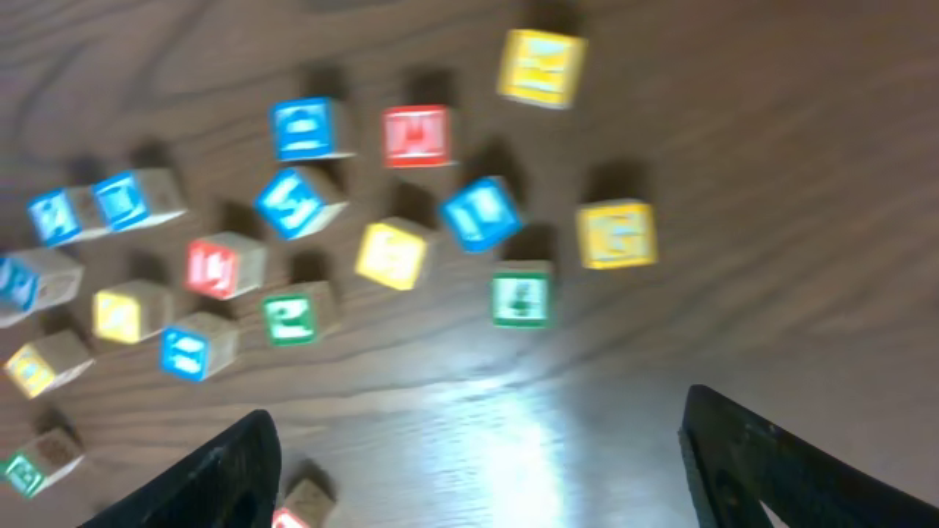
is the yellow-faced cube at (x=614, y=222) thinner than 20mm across No
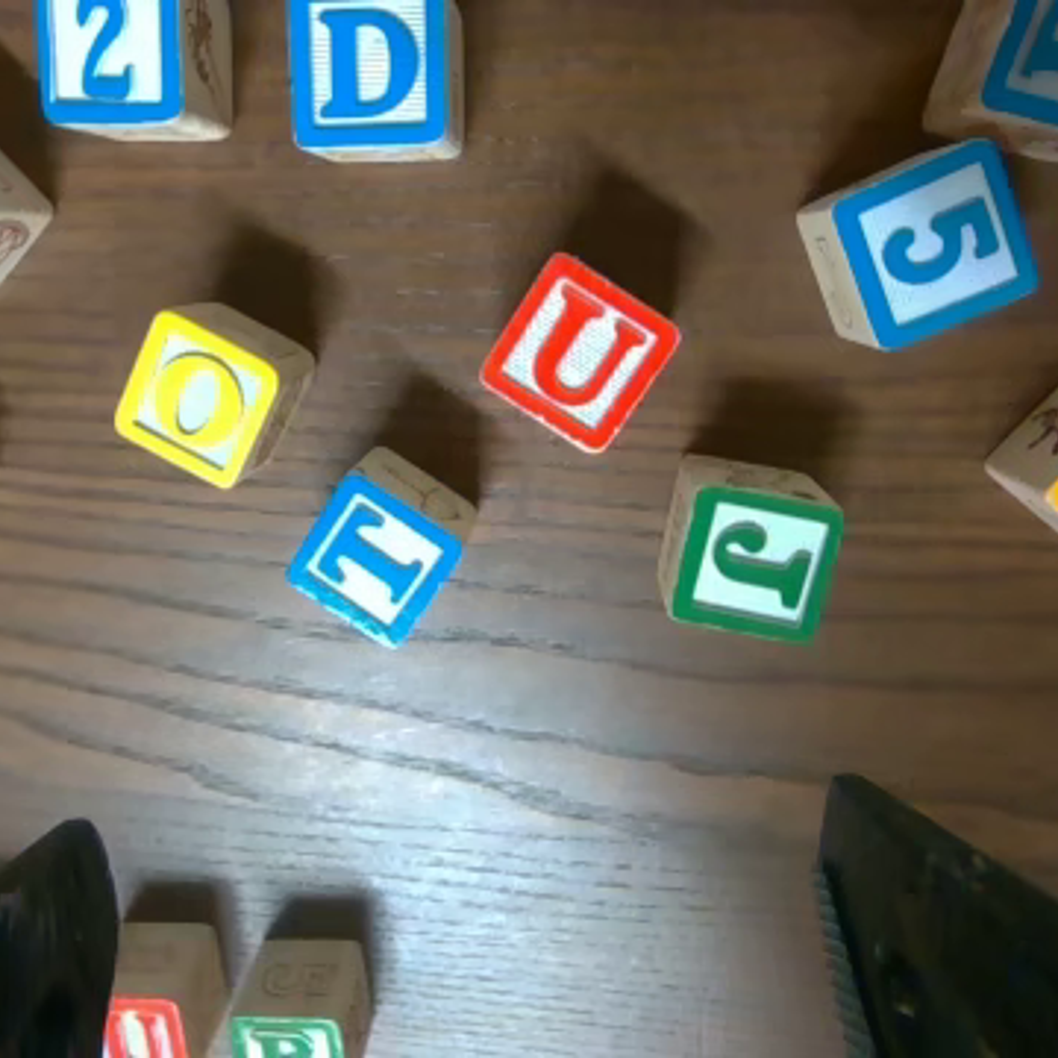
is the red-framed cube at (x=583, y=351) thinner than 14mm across No
